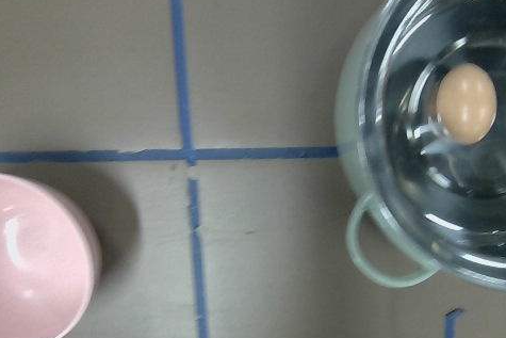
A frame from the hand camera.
[request] How wide does the brown egg seen at 467,95 measure? A rough figure will do. Tell me briefly.
[reply] Looks like 49 mm.
[request] From this vantage point, how far off is the pink bowl seen at 31,255? A rough figure will do. Tell me briefly.
[reply] Maybe 453 mm.
